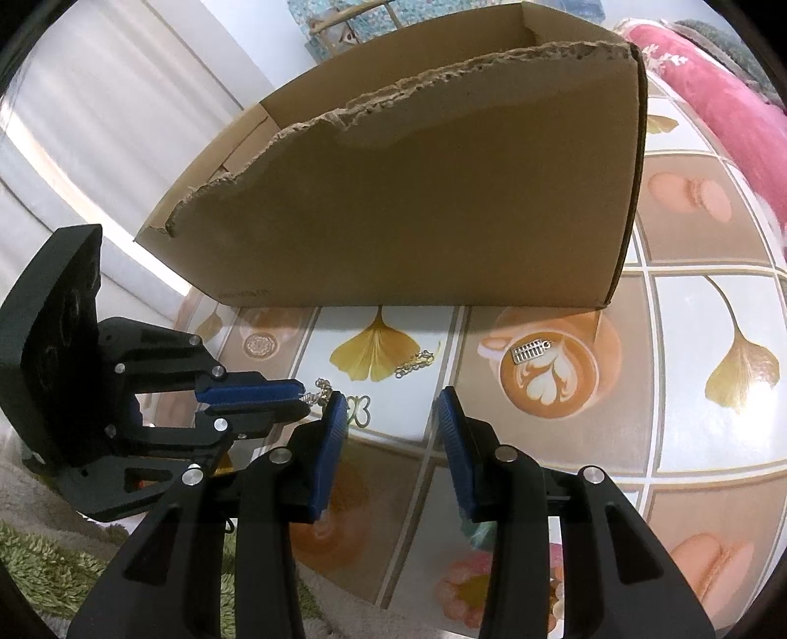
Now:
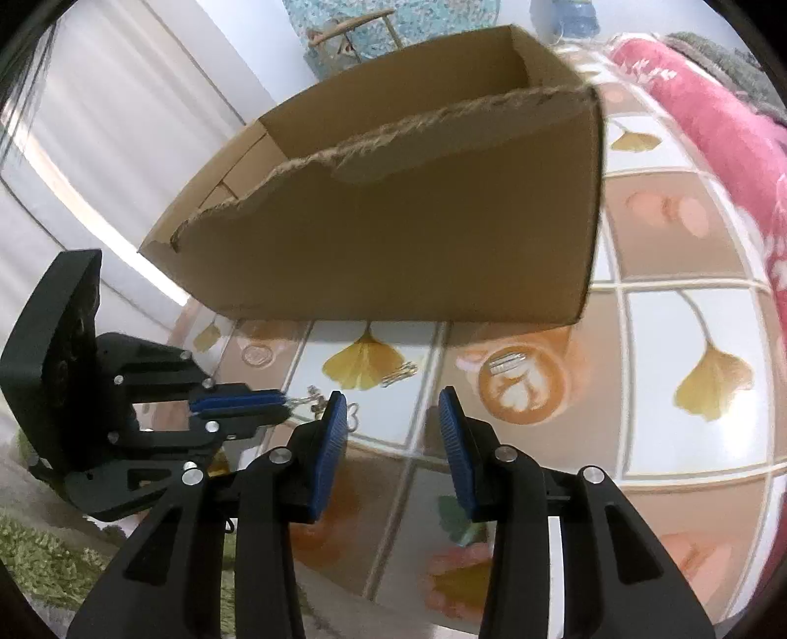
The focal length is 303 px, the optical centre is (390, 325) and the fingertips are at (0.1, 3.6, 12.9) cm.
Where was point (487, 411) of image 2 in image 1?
[511, 403]
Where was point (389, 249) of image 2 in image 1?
[405, 224]
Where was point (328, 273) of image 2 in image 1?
[336, 253]
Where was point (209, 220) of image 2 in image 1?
[205, 198]
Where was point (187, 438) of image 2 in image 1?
[192, 436]
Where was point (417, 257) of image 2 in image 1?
[437, 232]
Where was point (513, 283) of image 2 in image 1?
[543, 262]
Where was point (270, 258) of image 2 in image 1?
[272, 239]
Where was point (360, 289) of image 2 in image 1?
[371, 271]
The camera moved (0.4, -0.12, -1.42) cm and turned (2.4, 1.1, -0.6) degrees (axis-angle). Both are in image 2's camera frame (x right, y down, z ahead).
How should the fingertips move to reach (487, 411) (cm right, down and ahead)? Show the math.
Match in image 1: (511, 403)
Lens distortion: too large to triangulate
Estimated depth ≈ 13.2 cm
Right of the camera ≈ 4.5 cm
Down from the camera ≈ 4.0 cm
Offset = (right, down, depth) − fingertips = (4.5, 4.0, 13.2) − (0.1, 3.6, 12.9) = (4.4, 0.4, 0.3) cm
Between the fingers? maybe
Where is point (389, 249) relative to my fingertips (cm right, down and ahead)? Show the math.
Match in image 1: (405, 224)
Lens distortion: too large to triangulate
Estimated depth ≈ 12.1 cm
Right of the camera = (x − centre x) × depth / focal length = (389 − 390) × 12.1 / 303 = 0.0 cm
Down from the camera = (y − centre y) × depth / focal length = (249 − 325) × 12.1 / 303 = -3.0 cm
Offset = (right, down, depth) − fingertips = (0.0, -3.0, 12.1) − (0.1, 3.6, 12.9) = (-0.1, -6.6, -0.8) cm
Between the fingers? no
